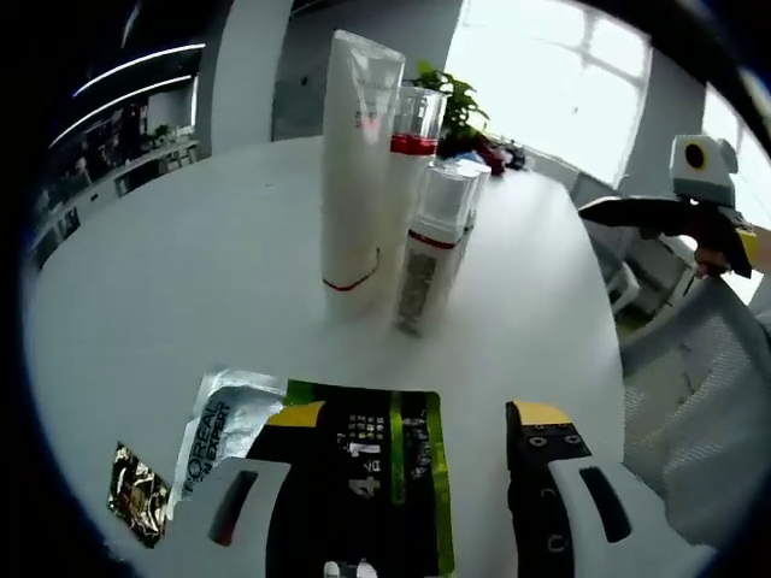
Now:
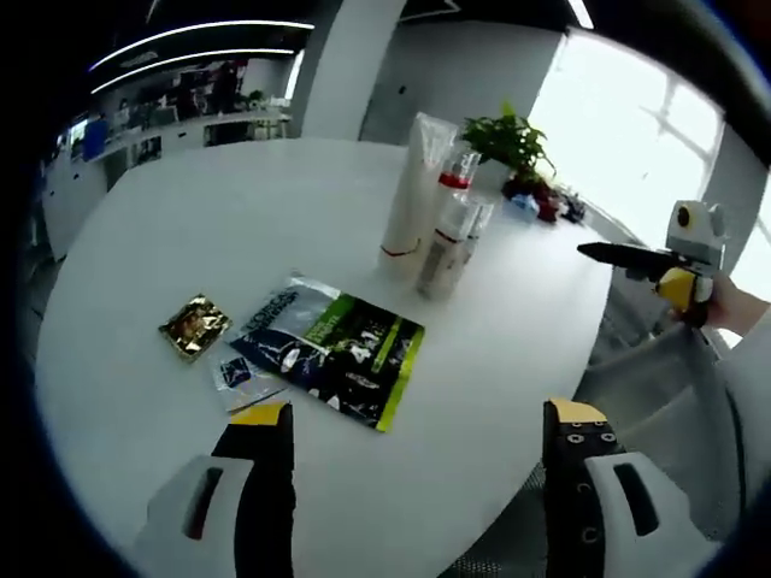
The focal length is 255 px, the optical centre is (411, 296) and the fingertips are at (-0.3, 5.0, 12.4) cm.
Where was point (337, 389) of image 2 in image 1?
[361, 553]
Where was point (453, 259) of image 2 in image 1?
[448, 272]
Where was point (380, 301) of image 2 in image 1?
[351, 372]
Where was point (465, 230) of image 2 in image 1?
[461, 222]
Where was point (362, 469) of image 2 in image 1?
out of view
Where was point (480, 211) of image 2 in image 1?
[476, 188]
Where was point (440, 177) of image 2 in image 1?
[391, 144]
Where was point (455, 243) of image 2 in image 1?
[452, 248]
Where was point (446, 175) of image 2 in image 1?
[399, 138]
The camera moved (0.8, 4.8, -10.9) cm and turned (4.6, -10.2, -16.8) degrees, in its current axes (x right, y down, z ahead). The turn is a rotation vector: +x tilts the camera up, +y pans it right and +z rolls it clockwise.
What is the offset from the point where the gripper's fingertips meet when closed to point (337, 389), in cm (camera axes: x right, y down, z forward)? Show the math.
Match in image 1: (361, 553)
Lens distortion: too large to triangulate
Depth ≈ 17.9 cm
Right of the camera ≈ -5.6 cm
Down from the camera ≈ 7.1 cm
From the fingertips = (right, down, depth) − fingertips = (-5.6, 7.1, 17.9) − (-0.3, 5.0, 12.4) = (-5.3, 2.1, 5.5) cm
Between the fingers? no
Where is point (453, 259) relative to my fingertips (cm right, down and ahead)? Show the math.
Match in image 1: (448, 272)
Lens distortion: small
Corrected for the turn = (448, 272) rotated by (-4.6, 10.2, 16.8) degrees = (498, 311)
Parallax in y = 311 − 259 = 52 px
Pixels from centre = 311 − 296 = 15 px
Depth = (focal length × move down − pixels from centre × move ahead) ÷ parallax = (255 × 4.8 − 15 × (-10.9)) ÷ 52 = (1224 − (-163.5)) ÷ 52 = 1387.5 ÷ 52 = 26.7 cm
Right of the camera = (x − centre x) × depth ÷ focal length = (453 − 411) × 26.7 ÷ 255 = 4.4 cm
Down from the camera = (y − centre y) × depth ÷ focal length = (259 − 296) × 26.7 ÷ 255 = -3.9 cm
From the fingertips = (right, down, depth) − fingertips = (4.4, -3.9, 26.7) − (-0.3, 5.0, 12.4) = (4.7, -8.9, 14.3) cm
Between the fingers? no
